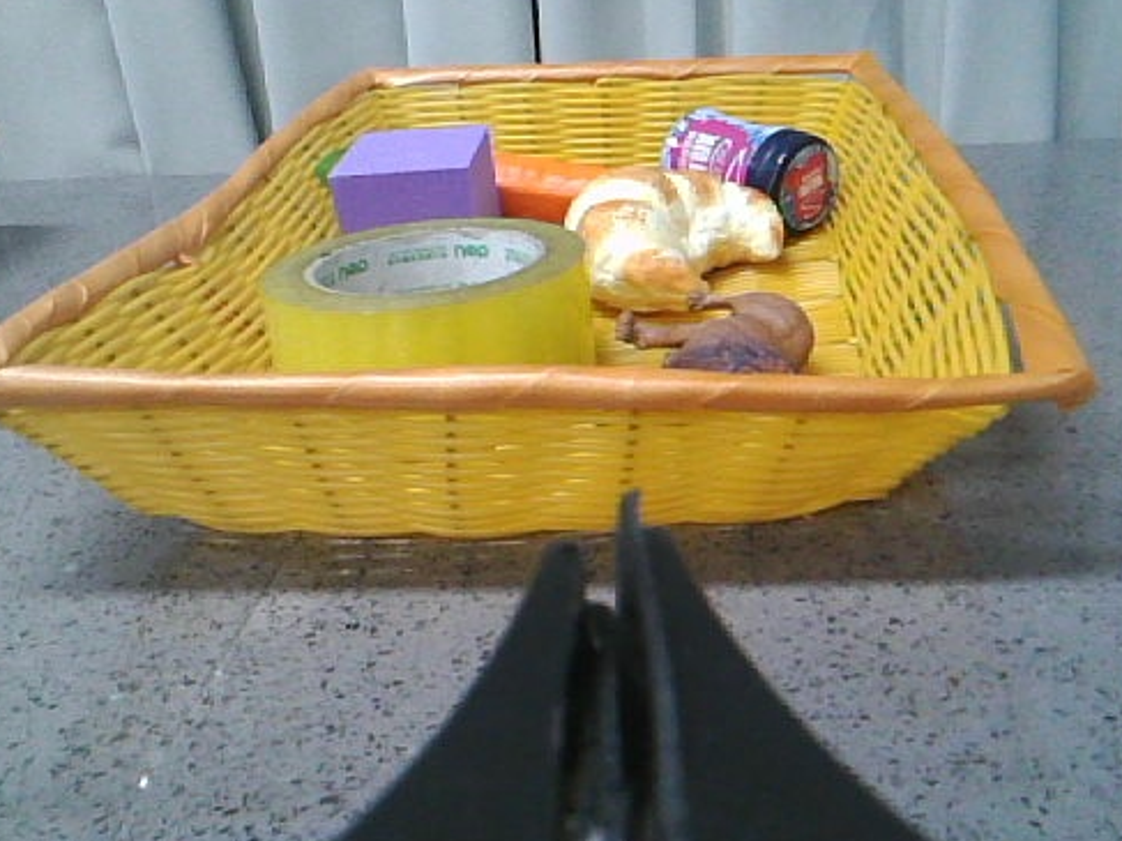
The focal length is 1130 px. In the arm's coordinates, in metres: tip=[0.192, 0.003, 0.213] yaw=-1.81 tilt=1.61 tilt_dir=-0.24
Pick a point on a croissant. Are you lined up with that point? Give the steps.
Croissant: at (666, 233)
Going straight down, the gripper lands: below the picture
Offset right in the picture ≈ 0.022 m
Offset up in the picture ≈ 0.348 m
Picture right, in the arm's axes = (cos(yaw), sin(yaw)) = (cos(-1.81), sin(-1.81)) = (-0.237, -0.972)
Picture up, in the arm's axes = (-sin(yaw), cos(yaw)) = (0.972, -0.237)
Move = offset right × picture right + offset up × picture up = 0.022 × (-0.237, -0.972) + 0.348 × (0.972, -0.237) = (0.333, -0.104) m
New position = tip + move = (0.192, 0.003) + (0.333, -0.104) = (0.525, -0.101) m
Length of the move = √(0.333² + (-0.104)²) = 0.349 m
Lined up (within 0.02 m)? 0.349 ≥ 0.02, so no
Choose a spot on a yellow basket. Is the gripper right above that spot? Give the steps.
Yellow basket: at (508, 445)
Going straight down, the gripper lands: below the picture
Offset right in the picture ≈ -0.029 m
Offset up in the picture ≈ 0.160 m
Picture right, in the arm's axes = (cos(yaw), sin(yaw)) = (cos(-1.81), sin(-1.81)) = (-0.237, -0.972)
Picture up, in the arm's axes = (-sin(yaw), cos(yaw)) = (0.972, -0.237)
Move = offset right × picture right + offset up × picture up = -0.029 × (-0.237, -0.972) + 0.160 × (0.972, -0.237) = (0.162, -0.010) m
New position = tip + move = (0.192, 0.003) + (0.162, -0.010) = (0.354, -0.007) m
Length of the move = √(0.162² + (-0.010)²) = 0.162 m
Lined up (within 0.02 m)? 0.162 ≥ 0.02, so no
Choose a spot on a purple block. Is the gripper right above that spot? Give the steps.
Purple block: at (415, 176)
Going straight down, the gripper lands: below the picture
Offset right in the picture ≈ -0.079 m
Offset up in the picture ≈ 0.363 m
Picture right, in the arm's axes = (cos(yaw), sin(yaw)) = (cos(-1.81), sin(-1.81)) = (-0.237, -0.972)
Picture up, in the arm's axes = (-sin(yaw), cos(yaw)) = (0.972, -0.237)
Move = offset right × picture right + offset up × picture up = -0.079 × (-0.237, -0.972) + 0.363 × (0.972, -0.237) = (0.372, -0.009) m
New position = tip + move = (0.192, 0.003) + (0.372, -0.009) = (0.564, -0.006) m
Length of the move = √(0.372² + (-0.009)²) = 0.372 m
Lined up (within 0.02 m)? 0.372 ≥ 0.02, so no
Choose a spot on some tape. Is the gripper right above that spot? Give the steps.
Tape: at (429, 298)
Going straight down, the gripper lands: below the picture
Offset right in the picture ≈ -0.056 m
Offset up in the picture ≈ 0.229 m
Picture right, in the arm's axes = (cos(yaw), sin(yaw)) = (cos(-1.81), sin(-1.81)) = (-0.237, -0.972)
Picture up, in the arm's axes = (-sin(yaw), cos(yaw)) = (0.972, -0.237)
Move = offset right × picture right + offset up × picture up = -0.056 × (-0.237, -0.972) + 0.229 × (0.972, -0.237) = (0.236, 0.000) m
New position = tip + move = (0.192, 0.003) + (0.236, 0.000) = (0.428, 0.003) m
Length of the move = √(0.236² + 0.000²) = 0.236 m
Lined up (within 0.02 m)? 0.236 ≥ 0.02, so no
